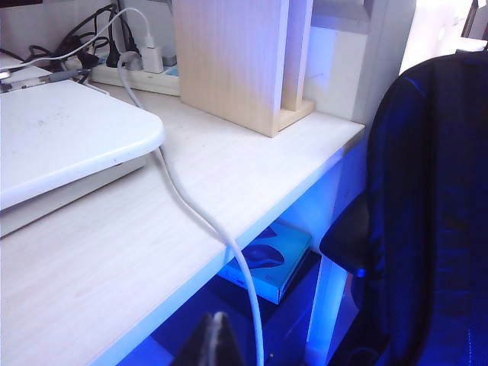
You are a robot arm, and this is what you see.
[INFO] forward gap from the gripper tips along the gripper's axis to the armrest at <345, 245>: 0.291 meters
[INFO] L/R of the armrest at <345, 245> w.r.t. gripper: Right
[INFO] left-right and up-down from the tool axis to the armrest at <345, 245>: Right: 0.129 meters / down: 0.209 meters
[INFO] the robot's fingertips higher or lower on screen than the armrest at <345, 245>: Lower
